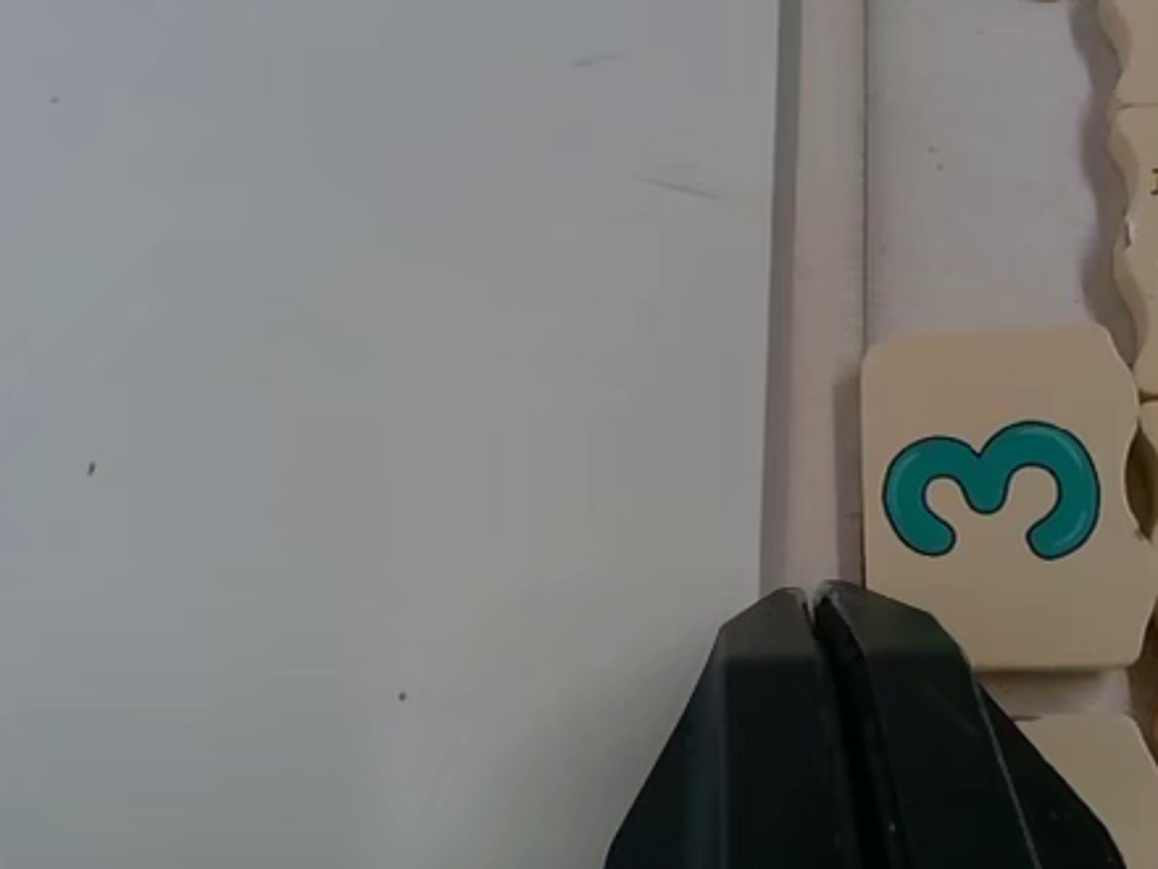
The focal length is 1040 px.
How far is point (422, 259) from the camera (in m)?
0.131
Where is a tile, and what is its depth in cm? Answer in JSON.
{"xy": [1001, 527], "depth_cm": 10.6}
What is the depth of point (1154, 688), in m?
0.102
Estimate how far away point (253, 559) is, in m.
0.121
